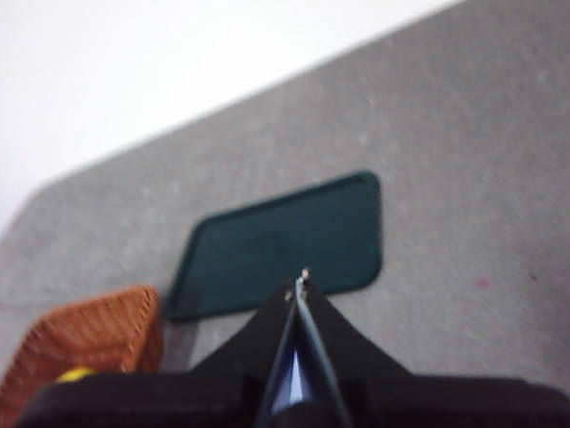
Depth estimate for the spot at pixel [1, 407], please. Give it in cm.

Roughly 47.6 centimeters.

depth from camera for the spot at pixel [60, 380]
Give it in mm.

Roughly 531 millimeters.

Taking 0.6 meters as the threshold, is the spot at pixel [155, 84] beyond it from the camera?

Yes.

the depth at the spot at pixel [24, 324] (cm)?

Close to 68.0 centimeters.

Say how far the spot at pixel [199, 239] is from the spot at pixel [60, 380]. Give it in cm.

Just about 23.2 centimeters.

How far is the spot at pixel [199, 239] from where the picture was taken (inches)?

23.1 inches or so.

